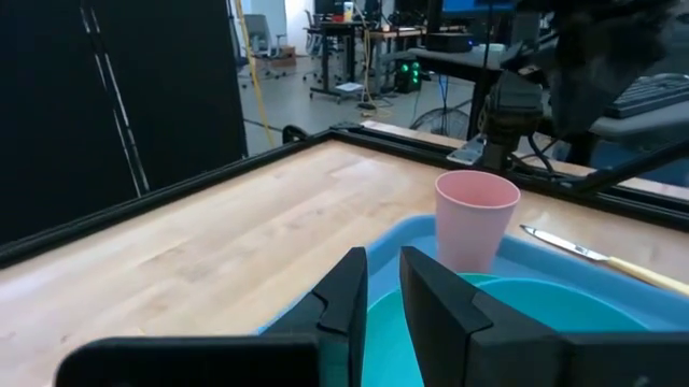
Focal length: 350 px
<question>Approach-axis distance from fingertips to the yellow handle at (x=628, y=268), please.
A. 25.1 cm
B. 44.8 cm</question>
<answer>A. 25.1 cm</answer>
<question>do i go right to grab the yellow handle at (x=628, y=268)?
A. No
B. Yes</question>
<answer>B. Yes</answer>
